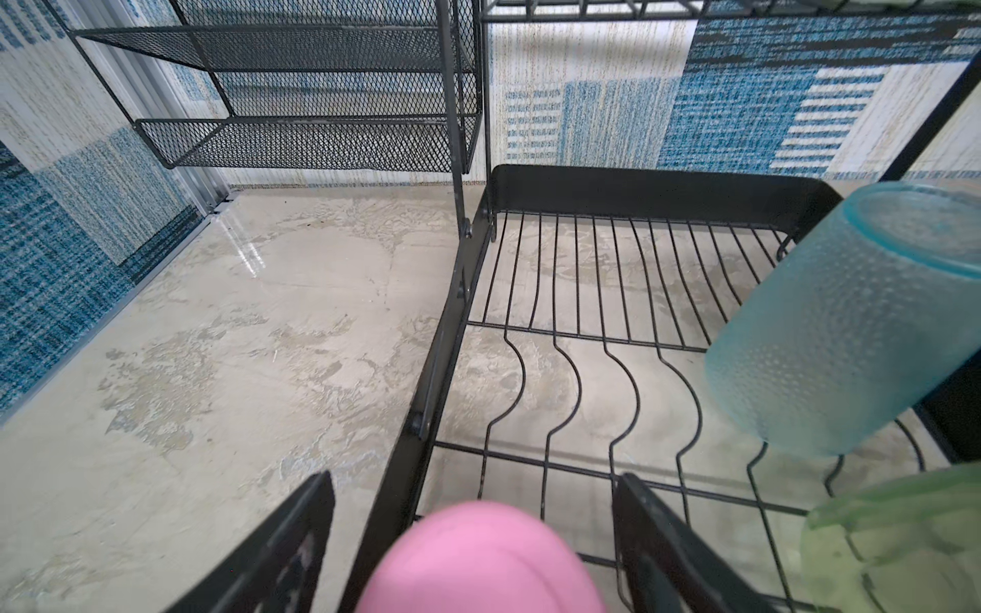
- In this wrist-cam shot, is the frosted teal dimpled tumbler on the left or the right side of the fingers?
A: right
B: left
- A
- Give the straight-line distance between the opaque pink cup and the tool tip. I need it in centimeters.
- 1.6 cm.
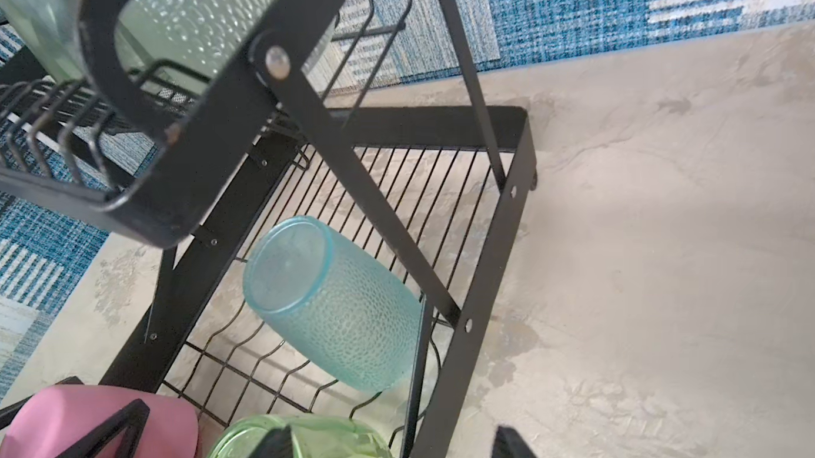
- In this wrist-cam shot, is the pink cup located at column 62, row 414 on the left or the right side of the fingers?
A: right
B: left
- B
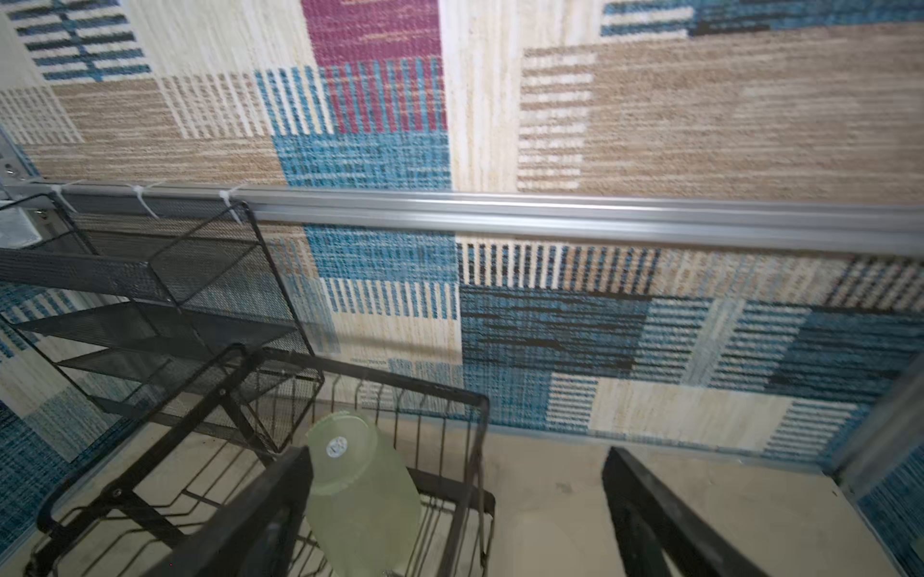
- In this wrist-cam shot, is the dimpled green cup on the left or the right side of the fingers?
A: right
B: left
- B
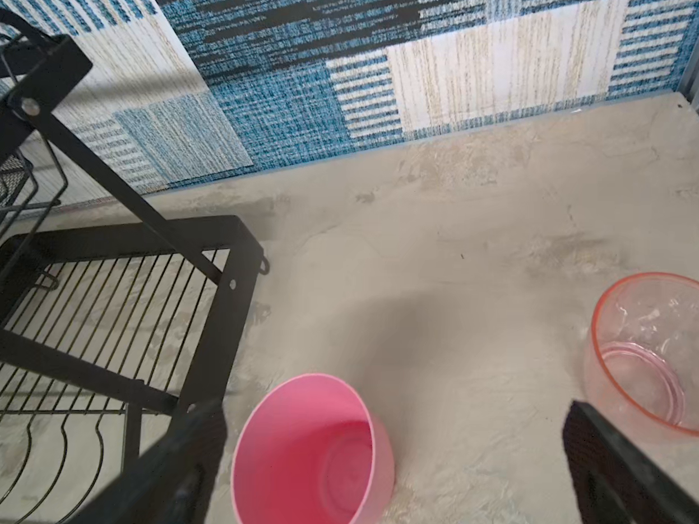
- In this wrist-cam shot, is the pink cup located at column 311, row 462 on the left or the right side of the fingers?
A: left
B: right
- A
